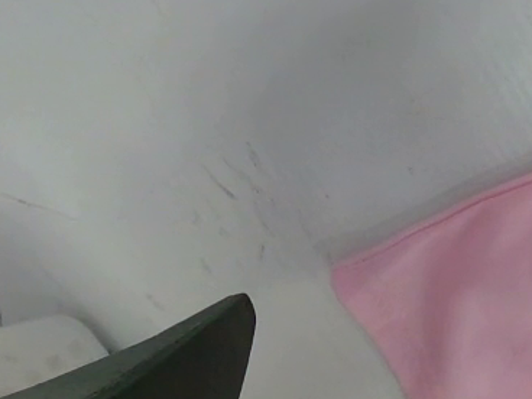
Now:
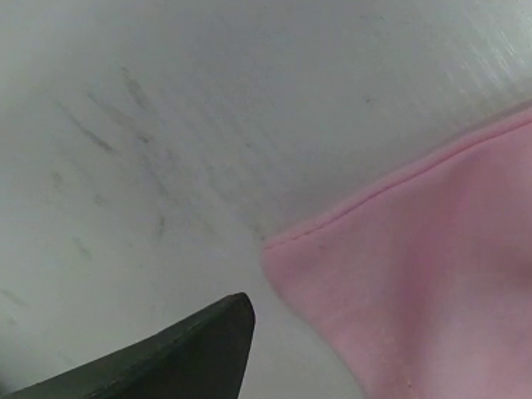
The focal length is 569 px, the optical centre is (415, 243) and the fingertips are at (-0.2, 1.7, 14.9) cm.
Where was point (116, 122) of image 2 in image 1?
[238, 177]
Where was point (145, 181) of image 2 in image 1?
[254, 219]
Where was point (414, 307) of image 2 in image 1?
[442, 318]
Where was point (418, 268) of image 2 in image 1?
[447, 288]
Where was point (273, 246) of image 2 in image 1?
[339, 269]
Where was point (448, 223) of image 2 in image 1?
[472, 253]
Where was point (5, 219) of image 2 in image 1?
[155, 243]
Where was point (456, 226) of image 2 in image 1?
[478, 255]
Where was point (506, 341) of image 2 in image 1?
[515, 348]
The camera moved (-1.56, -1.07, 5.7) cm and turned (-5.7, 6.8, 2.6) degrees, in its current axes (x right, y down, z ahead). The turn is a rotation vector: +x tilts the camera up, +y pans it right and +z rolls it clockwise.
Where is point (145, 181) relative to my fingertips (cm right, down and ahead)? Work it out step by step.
Same point in image 1: (254, 219)
Lens distortion: small
With the camera's turn undone = (254, 219) rotated by (5.7, -6.8, -2.6) degrees = (174, 169)
Shift in x = 174 - 145 = 29 px
Pixels from centre = 174 - 415 = -241 px
Depth = (focal length · move right - pixels from centre · move ahead) / shift = (569 · (-1.56) - (-241) · 5.7) / 29 = (-887.64 - (-1373.7)) / 29 = 486.06 / 29 = 16.8 cm
Right of the camera = (x - centre x) · depth / focal length = (145 - 415) · 16.8 / 569 = -8.0 cm
Down from the camera = (y - centre y) · depth / focal length = (181 - 243) · 16.8 / 569 = -1.8 cm
From the fingertips = (right, down, depth) - fingertips = (-8.0, -1.8, 16.8) - (-0.2, 1.7, 14.9) = (-7.8, -3.5, 1.9) cm
Between the fingers? no
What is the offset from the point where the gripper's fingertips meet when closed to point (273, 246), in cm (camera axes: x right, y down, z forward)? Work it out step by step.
Same point in image 1: (339, 269)
Lens distortion: small
With the camera's turn undone = (339, 269) rotated by (5.7, -6.8, -2.6) degrees = (269, 217)
Shift in y = 217 - 246 = -29 px
Pixels from centre = 217 - 243 = -26 px
Depth = (focal length · move down - pixels from centre · move ahead) / shift = (569 · (-1.07) - (-26) · 5.7) / (-29) = (-608.83 - (-148.2)) / (-29) = -460.63 / (-29) = 15.9 cm
Right of the camera = (x - centre x) · depth / focal length = (273 - 415) · 15.9 / 569 = -4.0 cm
Down from the camera = (y - centre y) · depth / focal length = (246 - 243) · 15.9 / 569 = 0.1 cm
From the fingertips = (right, down, depth) - fingertips = (-4.0, 0.1, 15.9) - (-0.2, 1.7, 14.9) = (-3.8, -1.6, 1.0) cm
Between the fingers? no
